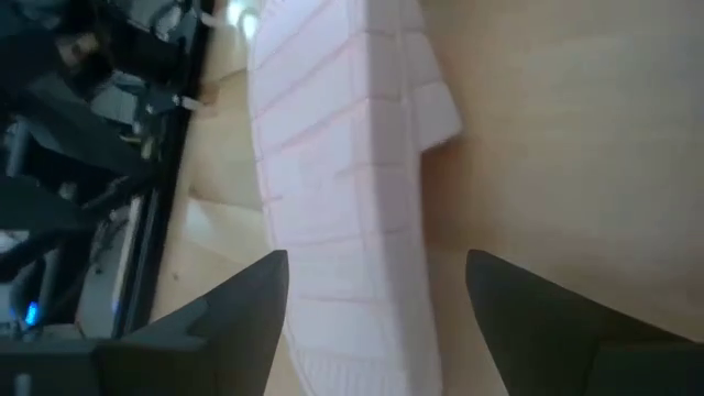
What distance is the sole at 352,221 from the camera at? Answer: ~14.4cm.
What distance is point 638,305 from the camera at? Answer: ~11.9cm.
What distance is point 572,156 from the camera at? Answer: ~14.2cm.
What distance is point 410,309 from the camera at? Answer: ~13.9cm.
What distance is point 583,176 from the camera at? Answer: ~13.8cm.
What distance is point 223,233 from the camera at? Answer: ~33.7cm.
